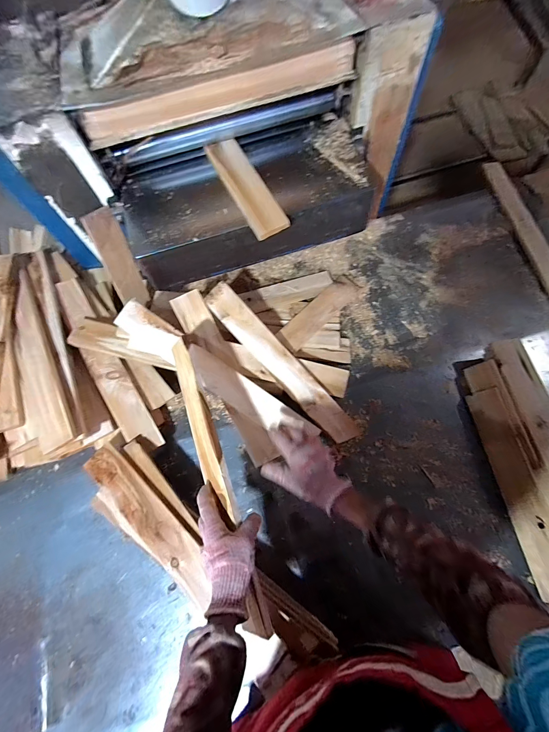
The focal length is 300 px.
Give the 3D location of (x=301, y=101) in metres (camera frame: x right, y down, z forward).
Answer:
(0.059, -0.584, 0.663)

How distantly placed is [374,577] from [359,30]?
1.006 meters

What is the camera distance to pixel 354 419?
0.718 meters

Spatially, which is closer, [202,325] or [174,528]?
[174,528]

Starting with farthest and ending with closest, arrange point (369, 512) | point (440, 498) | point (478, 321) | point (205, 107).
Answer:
point (478, 321) > point (440, 498) > point (205, 107) > point (369, 512)

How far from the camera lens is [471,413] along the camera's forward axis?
0.691 m

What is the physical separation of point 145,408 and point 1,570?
46.1 centimetres

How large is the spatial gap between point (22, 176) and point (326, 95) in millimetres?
637

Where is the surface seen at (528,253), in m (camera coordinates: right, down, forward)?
(0.691, -0.306, 0.829)

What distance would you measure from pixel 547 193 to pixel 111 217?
1.215m

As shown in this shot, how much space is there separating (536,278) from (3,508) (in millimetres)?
1436

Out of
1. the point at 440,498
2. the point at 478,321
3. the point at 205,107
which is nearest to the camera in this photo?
the point at 205,107

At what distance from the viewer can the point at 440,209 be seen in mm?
1021

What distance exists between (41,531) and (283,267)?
0.882m

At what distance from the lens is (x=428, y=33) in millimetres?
551

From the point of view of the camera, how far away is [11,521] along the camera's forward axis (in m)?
0.689

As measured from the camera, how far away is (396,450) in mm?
691

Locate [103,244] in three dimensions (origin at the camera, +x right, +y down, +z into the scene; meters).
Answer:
(-0.383, -0.270, 0.665)

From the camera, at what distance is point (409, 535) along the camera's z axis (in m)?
0.409

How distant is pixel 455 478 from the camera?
65.6cm

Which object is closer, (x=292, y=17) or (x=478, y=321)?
(x=292, y=17)

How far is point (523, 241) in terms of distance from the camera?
842 mm

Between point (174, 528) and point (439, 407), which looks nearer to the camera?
point (174, 528)
